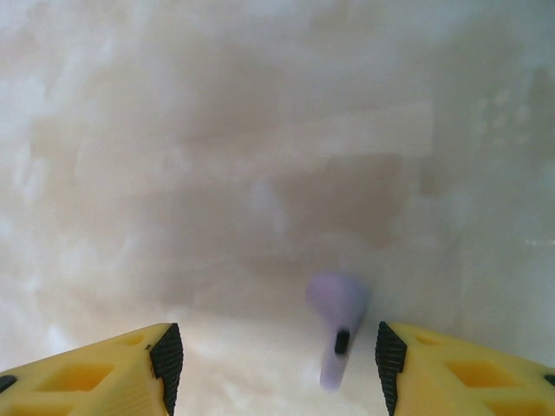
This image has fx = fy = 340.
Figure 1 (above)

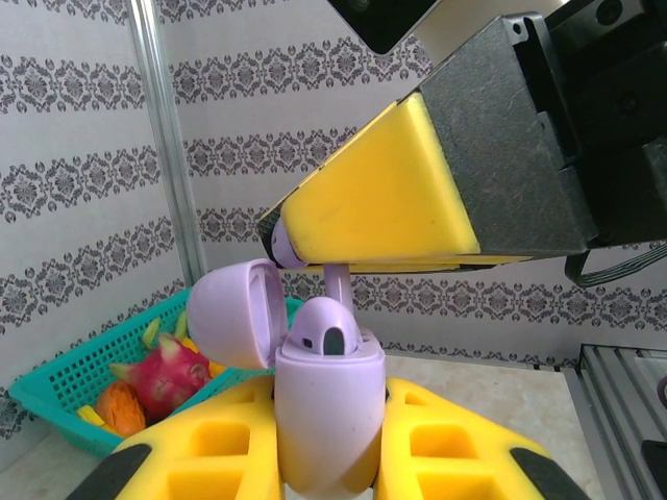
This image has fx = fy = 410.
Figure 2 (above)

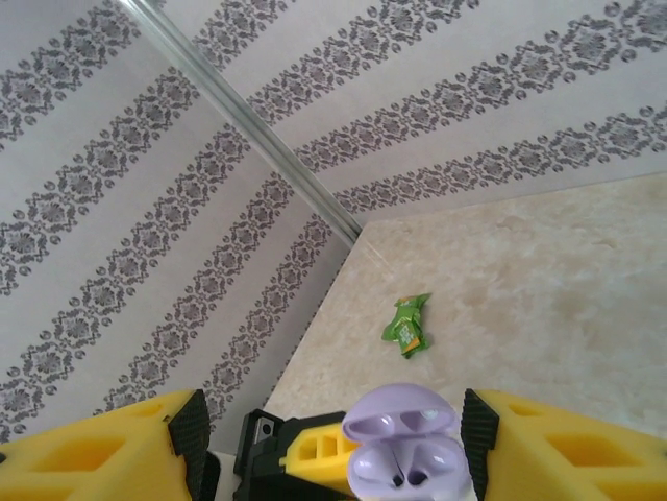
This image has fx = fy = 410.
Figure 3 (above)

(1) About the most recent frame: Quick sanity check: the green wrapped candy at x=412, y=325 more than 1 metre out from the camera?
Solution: No
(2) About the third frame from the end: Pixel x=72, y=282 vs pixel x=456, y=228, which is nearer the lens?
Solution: Pixel x=456, y=228
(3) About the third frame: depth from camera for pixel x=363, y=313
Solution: Approximately 0.750 metres
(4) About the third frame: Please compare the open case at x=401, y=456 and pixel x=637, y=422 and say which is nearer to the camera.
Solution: The open case at x=401, y=456
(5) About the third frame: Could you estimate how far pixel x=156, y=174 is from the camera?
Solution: Approximately 0.719 metres
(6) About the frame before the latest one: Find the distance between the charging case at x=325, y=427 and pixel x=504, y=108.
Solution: Approximately 0.074 metres
